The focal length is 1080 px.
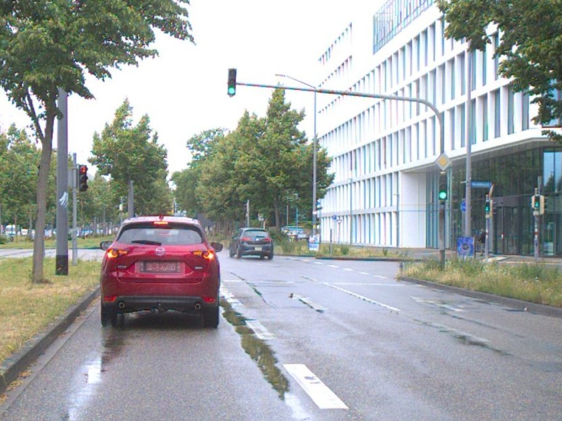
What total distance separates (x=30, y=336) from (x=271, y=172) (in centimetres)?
6591

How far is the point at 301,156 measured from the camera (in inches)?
3111

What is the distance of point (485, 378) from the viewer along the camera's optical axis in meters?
11.2

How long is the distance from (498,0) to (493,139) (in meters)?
45.8

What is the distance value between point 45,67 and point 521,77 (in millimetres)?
11375

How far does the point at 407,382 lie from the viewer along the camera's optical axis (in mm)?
10926

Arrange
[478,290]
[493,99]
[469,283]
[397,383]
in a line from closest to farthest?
1. [397,383]
2. [478,290]
3. [469,283]
4. [493,99]

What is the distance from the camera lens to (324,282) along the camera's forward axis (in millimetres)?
31006

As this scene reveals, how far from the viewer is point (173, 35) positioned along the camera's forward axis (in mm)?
23965

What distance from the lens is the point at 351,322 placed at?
17944 mm

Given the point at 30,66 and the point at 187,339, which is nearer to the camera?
the point at 187,339

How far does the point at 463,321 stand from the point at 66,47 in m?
9.75

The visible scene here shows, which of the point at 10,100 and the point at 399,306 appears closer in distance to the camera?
the point at 399,306

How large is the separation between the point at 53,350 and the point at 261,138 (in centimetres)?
6660

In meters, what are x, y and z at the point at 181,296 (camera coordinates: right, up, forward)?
(-1.46, -1.21, 15.68)

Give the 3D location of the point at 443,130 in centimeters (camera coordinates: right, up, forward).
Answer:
(1185, 563, 8049)

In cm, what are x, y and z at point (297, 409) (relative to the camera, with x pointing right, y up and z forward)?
(14, -159, 903)

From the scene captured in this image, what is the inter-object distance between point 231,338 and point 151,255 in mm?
1647

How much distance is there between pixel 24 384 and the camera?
1022 cm

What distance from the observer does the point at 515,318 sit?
19448 mm

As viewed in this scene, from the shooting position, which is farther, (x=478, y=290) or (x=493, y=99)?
(x=493, y=99)

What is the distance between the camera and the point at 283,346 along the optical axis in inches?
553

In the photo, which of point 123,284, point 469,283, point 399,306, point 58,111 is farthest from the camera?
point 469,283
